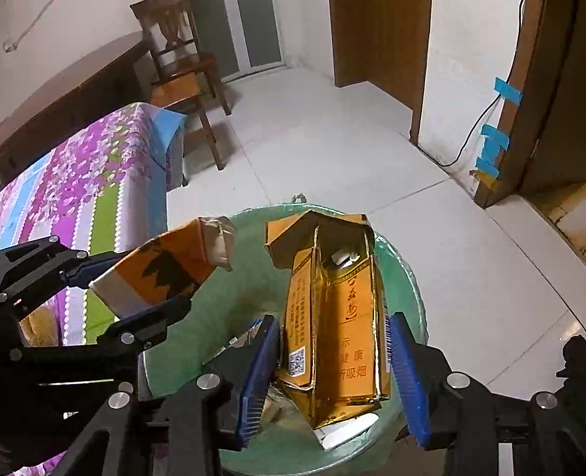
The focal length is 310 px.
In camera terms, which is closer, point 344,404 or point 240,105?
point 344,404

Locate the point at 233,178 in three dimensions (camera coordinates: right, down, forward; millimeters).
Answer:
(-321, -318, 1629)

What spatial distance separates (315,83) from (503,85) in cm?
161.5

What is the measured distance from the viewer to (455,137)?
1.219 m

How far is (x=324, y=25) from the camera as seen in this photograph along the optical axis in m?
1.785

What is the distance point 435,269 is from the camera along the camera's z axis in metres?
1.100

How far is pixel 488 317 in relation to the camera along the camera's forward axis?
3.071 feet

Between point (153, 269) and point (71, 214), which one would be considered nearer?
point (153, 269)

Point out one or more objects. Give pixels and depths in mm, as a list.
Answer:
- chair (180, 60): 1926 mm
- bin (404, 282): 256 mm
- orange carton (167, 269): 172 mm
- tablecloth (82, 180): 406 mm
- gold box (334, 316): 126 mm

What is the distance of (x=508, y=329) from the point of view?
0.889 m

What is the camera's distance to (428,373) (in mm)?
74

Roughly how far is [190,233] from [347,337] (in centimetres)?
11.1

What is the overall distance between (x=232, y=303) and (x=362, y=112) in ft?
5.870

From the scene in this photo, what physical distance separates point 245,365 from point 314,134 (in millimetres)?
1795

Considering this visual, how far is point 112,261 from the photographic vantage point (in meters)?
0.180

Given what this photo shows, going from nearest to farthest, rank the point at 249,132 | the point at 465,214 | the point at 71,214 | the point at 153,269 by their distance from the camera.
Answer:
the point at 153,269, the point at 71,214, the point at 465,214, the point at 249,132

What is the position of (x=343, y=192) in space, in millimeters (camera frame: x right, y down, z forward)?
(233, -214, 1426)

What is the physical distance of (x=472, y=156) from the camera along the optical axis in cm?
116.1
